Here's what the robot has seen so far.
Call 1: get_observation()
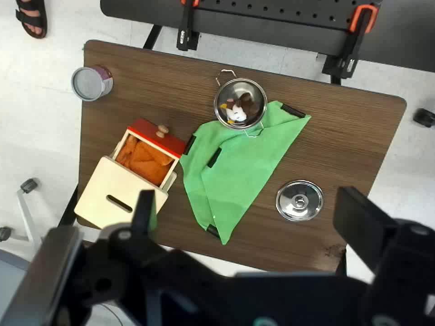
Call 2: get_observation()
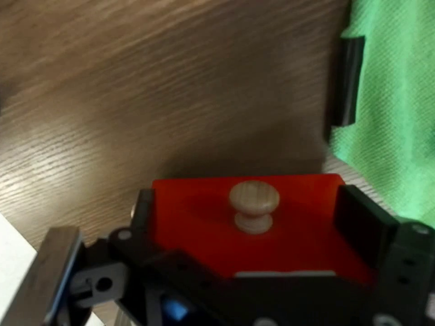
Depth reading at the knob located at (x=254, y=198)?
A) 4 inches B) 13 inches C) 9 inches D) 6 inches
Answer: D
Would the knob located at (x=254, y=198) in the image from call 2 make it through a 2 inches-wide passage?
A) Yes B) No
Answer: A
